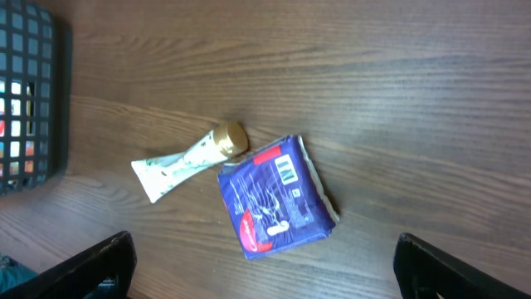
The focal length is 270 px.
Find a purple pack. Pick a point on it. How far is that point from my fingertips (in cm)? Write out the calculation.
Where the fingertips would meet: pixel (262, 247), depth ~ 9.5 cm
Purple pack: pixel (283, 215), depth ~ 32.7 cm
Ahead = object depth - fingertip depth = 32.7 - 9.5 = 23.2 cm
Right of the fingertips ~ 2.5 cm
Down from the fingertips ~ 4.7 cm
Distance = sqrt(ahead**2 + right**2 + down**2) = sqrt(23.2**2 + 2.5**2 + 4.7**2) = 23.8 cm
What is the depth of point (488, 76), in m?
0.292
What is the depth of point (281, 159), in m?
0.326
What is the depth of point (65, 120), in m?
0.553
